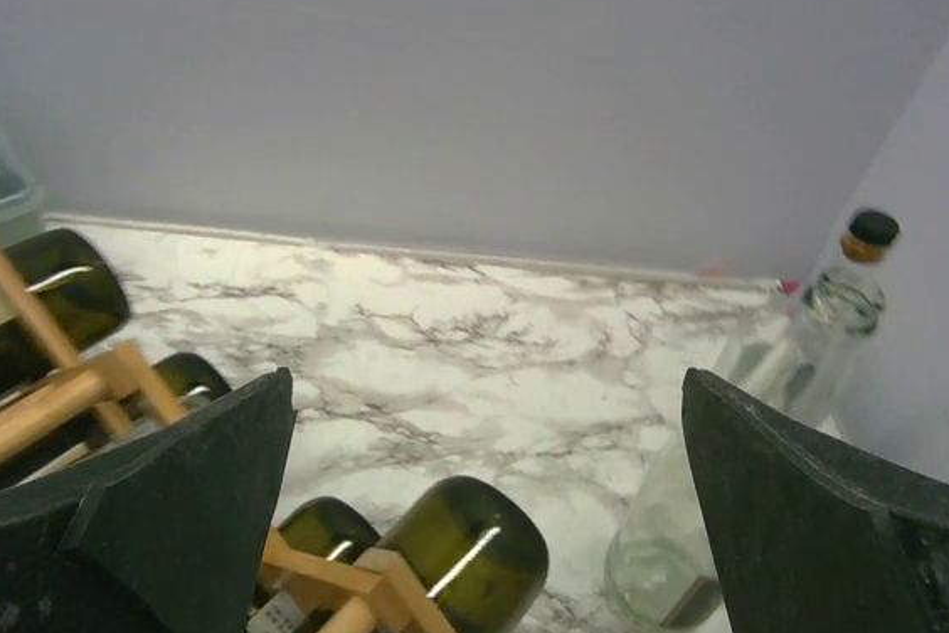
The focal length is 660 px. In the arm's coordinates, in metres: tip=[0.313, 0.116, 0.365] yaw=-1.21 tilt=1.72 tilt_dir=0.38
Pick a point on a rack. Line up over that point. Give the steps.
Rack: pixel (374, 593)
Going straight down, the gripper lands at: (453, 624)
Offset right in the picture ≈ -0.027 m
Offset up in the picture ≈ 0.002 m
Picture right, in the arm's axes = (cos(yaw), sin(yaw)) = (cos(-1.21), sin(-1.21)) = (0.353, -0.936)
Picture up, in the arm's axes = (-sin(yaw), cos(yaw)) = (0.936, 0.353)
Move = offset right × picture right + offset up × picture up = -0.027 × (0.353, -0.936) + 0.002 × (0.936, 0.353) = (-0.008, 0.026) m
Goal = tip + move = (0.313, 0.116) + (-0.008, 0.026) = (0.305, 0.142) m
Distance to move = √((-0.008)² + 0.026²) = 0.027 m
Lined up to begin with (within 0.02 m)? 0.027 ≥ 0.02, so no
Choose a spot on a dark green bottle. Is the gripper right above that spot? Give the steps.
Dark green bottle: pixel (276, 622)
Going straight down, the gripper lands at: (453, 624)
Offset right in the picture ≈ -0.085 m
Offset up in the picture ≈ 0.039 m
Picture right, in the arm's axes = (cos(yaw), sin(yaw)) = (cos(-1.21), sin(-1.21)) = (0.353, -0.936)
Picture up, in the arm's axes = (-sin(yaw), cos(yaw)) = (0.936, 0.353)
Move = offset right × picture right + offset up × picture up = -0.085 × (0.353, -0.936) + 0.039 × (0.936, 0.353) = (0.006, 0.093) m
Goal = tip + move = (0.313, 0.116) + (0.006, 0.093) = (0.319, 0.209) m
Distance to move = √(0.006² + 0.093²) = 0.093 m
Lined up (within 0.02 m)? 0.093 ≥ 0.02, so no
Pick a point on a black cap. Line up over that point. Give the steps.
Black cap: pixel (870, 226)
Going straight down, the gripper lands at: (453, 624)
Offset right in the picture ≈ 0.236 m
Offset up in the picture ≈ 0.232 m
Picture right, in the arm's axes = (cos(yaw), sin(yaw)) = (cos(-1.21), sin(-1.21)) = (0.353, -0.936)
Picture up, in the arm's axes = (-sin(yaw), cos(yaw)) = (0.936, 0.353)
Move = offset right × picture right + offset up × picture up = 0.236 × (0.353, -0.936) + 0.232 × (0.936, 0.353) = (0.300, -0.139) m
Goal = tip + move = (0.313, 0.116) + (0.300, -0.139) = (0.613, -0.023) m
Distance to move = √(0.300² + (-0.139)²) = 0.331 m
Lined up to begin with (within 0.02 m)? 0.331 ≥ 0.02, so no
